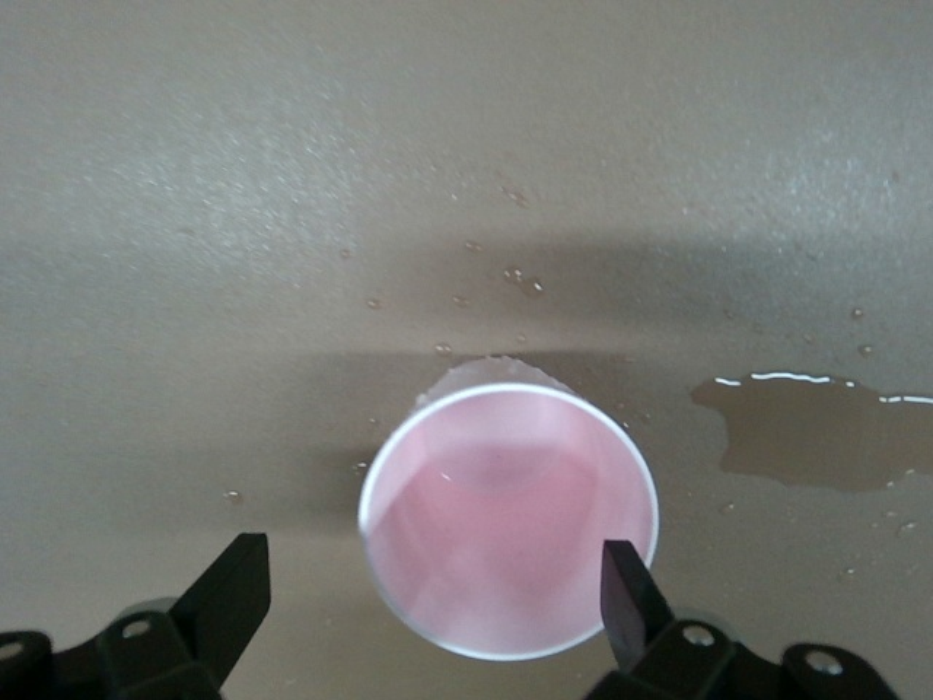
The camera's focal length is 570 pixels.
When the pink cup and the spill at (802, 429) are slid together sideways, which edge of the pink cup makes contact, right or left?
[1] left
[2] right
2
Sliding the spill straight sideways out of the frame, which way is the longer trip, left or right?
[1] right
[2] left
2
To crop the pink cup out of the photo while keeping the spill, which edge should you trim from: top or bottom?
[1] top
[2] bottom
2
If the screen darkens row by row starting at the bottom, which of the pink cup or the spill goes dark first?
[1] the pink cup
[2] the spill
1
